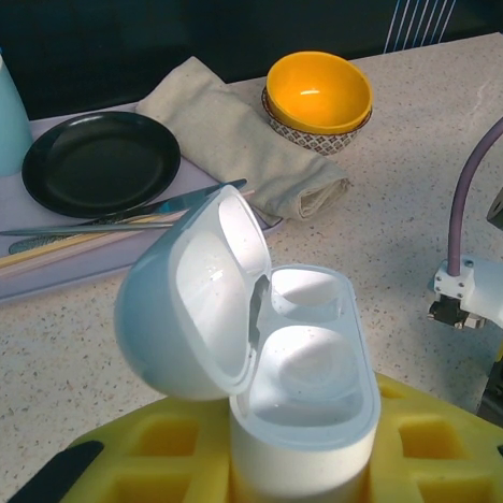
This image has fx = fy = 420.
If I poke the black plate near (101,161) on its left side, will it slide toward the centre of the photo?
yes
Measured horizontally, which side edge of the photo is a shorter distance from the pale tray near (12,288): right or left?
left
